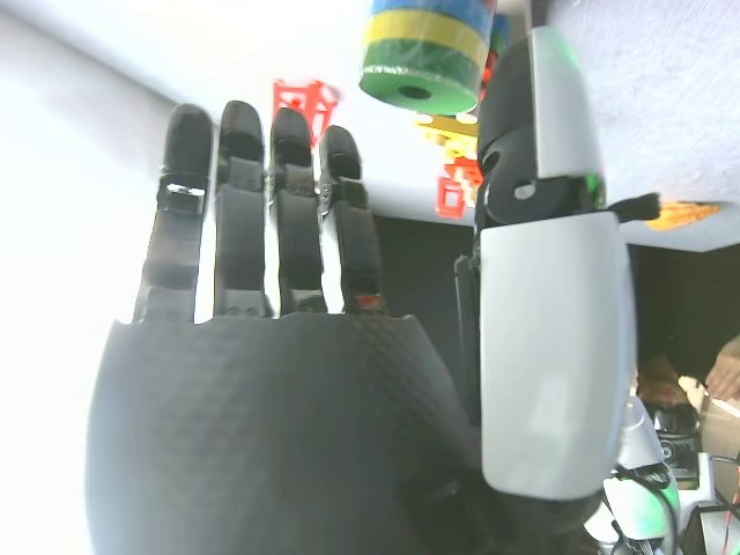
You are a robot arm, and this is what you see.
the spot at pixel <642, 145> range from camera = 0.25 m
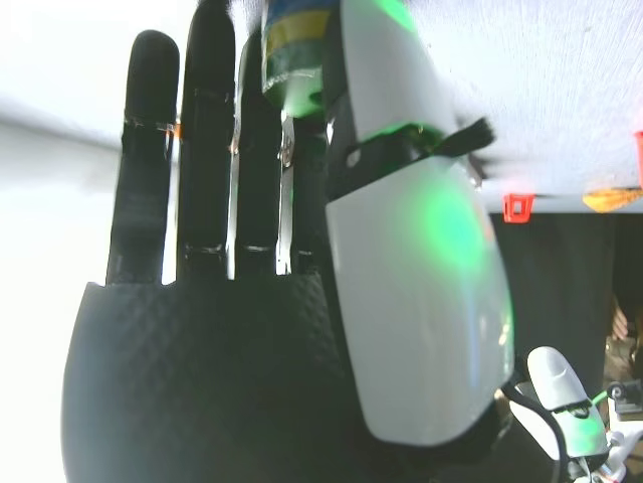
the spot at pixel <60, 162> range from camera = 0.29 m
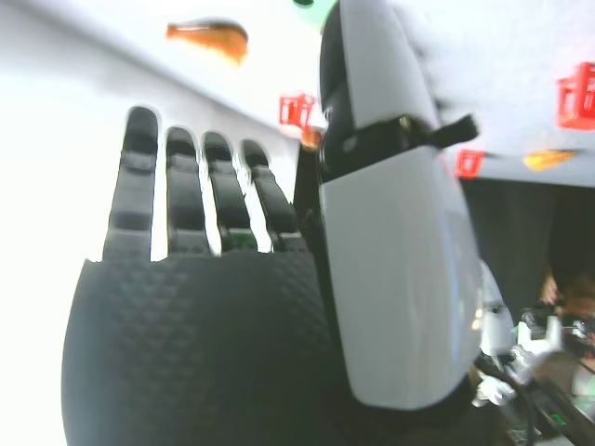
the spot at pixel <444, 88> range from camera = 0.29 m
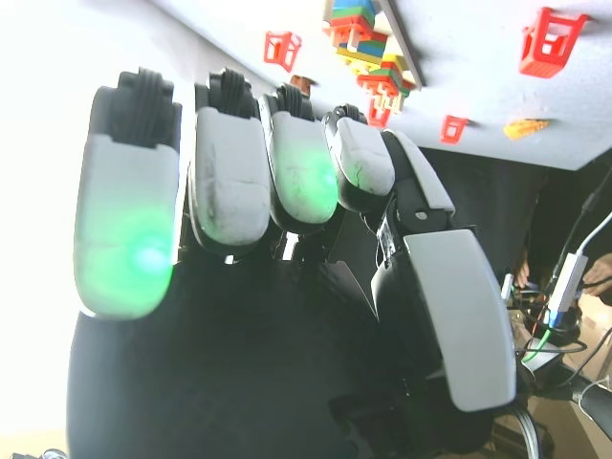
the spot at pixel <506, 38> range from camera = 0.28 m
